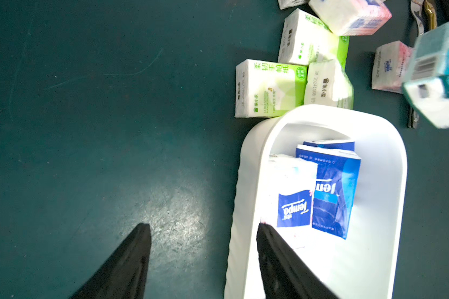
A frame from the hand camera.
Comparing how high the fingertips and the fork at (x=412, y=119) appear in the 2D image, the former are lower.
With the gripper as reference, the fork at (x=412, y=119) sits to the right.
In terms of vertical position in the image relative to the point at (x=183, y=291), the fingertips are further up.
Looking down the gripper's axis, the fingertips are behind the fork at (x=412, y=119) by 17.7 cm.
